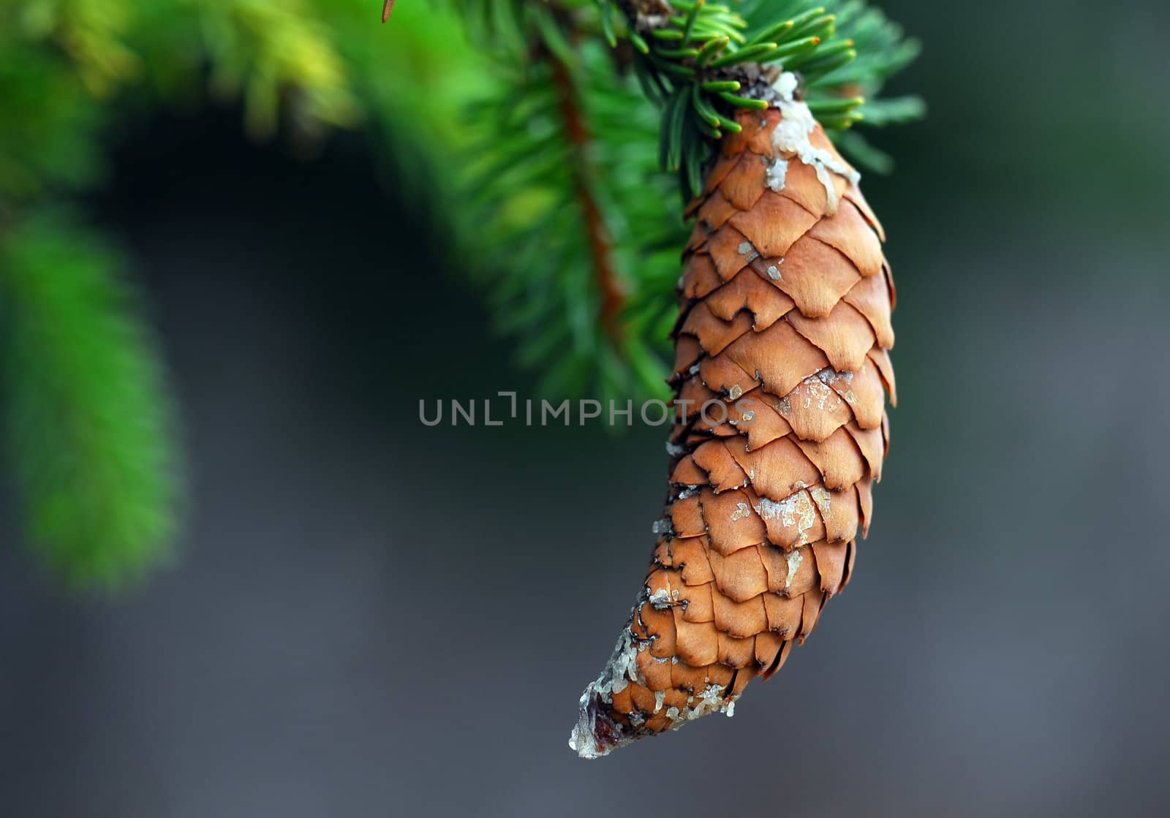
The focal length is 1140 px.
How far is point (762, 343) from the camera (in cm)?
20.0
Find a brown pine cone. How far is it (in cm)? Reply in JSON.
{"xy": [756, 430], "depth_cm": 19.6}
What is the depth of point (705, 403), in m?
0.203
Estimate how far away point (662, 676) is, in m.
0.190
